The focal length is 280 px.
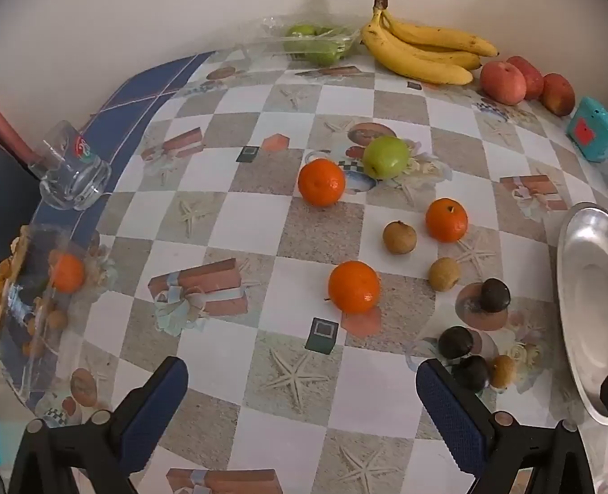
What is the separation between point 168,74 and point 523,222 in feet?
2.106

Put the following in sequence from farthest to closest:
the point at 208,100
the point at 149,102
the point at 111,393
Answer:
the point at 149,102 → the point at 208,100 → the point at 111,393

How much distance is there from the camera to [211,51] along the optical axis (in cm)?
45.4

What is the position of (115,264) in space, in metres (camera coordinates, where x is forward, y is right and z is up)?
(0.251, -0.206, -0.014)

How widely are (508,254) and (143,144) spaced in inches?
18.17

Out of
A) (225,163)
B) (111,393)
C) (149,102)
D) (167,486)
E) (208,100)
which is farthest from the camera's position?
(149,102)

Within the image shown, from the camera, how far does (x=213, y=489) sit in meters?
0.145

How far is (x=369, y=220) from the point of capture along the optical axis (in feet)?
0.768

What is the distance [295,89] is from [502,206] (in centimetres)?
28.6

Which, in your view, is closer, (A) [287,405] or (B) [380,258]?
(A) [287,405]

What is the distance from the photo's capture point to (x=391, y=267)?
213mm

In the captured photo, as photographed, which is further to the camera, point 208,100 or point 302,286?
point 208,100

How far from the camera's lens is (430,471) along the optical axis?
13.7 centimetres

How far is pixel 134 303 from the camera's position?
228 millimetres

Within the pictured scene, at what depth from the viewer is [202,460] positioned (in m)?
0.159

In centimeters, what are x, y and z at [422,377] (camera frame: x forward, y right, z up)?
(9.1, 4.6, -4.9)

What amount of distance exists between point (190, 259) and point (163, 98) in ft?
1.133

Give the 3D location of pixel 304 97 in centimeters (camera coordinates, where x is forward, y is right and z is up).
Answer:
(31.7, 0.2, 19.2)

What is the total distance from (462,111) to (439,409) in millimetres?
352

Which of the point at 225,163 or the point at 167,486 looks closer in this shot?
the point at 167,486

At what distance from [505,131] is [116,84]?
0.839m

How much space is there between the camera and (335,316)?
20.1cm

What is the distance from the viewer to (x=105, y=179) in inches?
12.38
